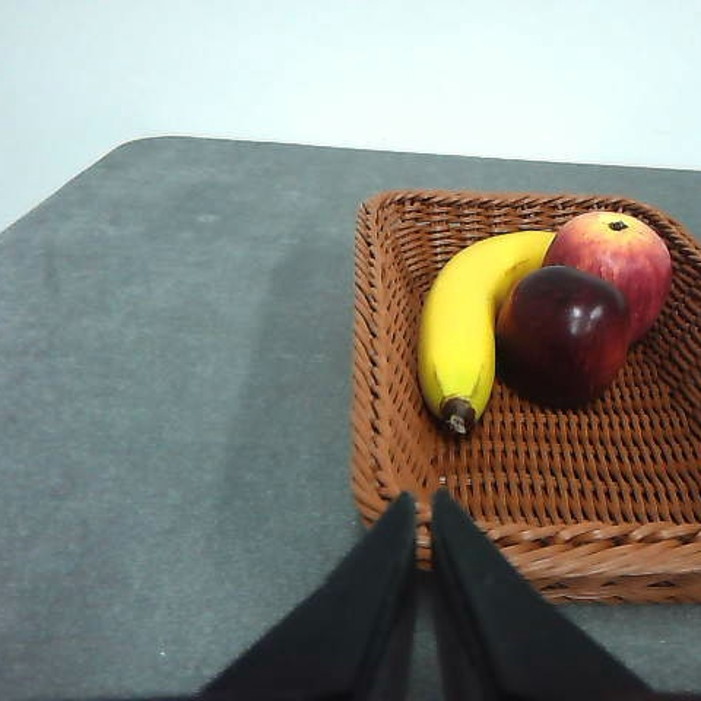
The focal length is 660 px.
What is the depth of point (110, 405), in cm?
32.3
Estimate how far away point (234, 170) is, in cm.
62.7
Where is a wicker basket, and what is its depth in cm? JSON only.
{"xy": [587, 557], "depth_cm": 18.9}
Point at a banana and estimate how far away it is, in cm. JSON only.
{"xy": [463, 324], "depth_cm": 31.1}
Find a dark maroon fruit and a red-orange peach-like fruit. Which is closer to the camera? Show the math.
Dark maroon fruit: at (561, 333), depth: about 30.0 cm
Red-orange peach-like fruit: at (615, 259), depth: about 33.6 cm
Depths: 30.0 < 33.6
Closer to the camera: dark maroon fruit
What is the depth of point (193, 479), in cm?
28.4
